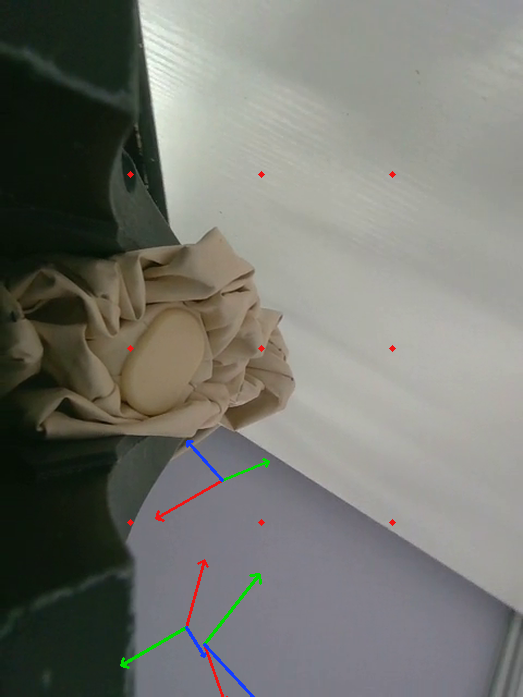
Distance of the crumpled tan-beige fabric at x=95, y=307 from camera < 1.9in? No.
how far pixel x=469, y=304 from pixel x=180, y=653 28.6in.
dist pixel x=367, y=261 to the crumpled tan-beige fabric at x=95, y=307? 8.2in.
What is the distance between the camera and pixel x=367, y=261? 10.2in.
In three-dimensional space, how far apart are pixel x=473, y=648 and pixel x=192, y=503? 21.2in.
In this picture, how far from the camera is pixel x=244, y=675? 26.5in.
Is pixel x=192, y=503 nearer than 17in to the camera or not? No.
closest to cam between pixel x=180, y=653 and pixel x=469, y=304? Pixel x=469, y=304.
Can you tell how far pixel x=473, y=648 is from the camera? 27.9in.
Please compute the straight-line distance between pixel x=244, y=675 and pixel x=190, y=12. 32.8in.
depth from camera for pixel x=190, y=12 7.7in.
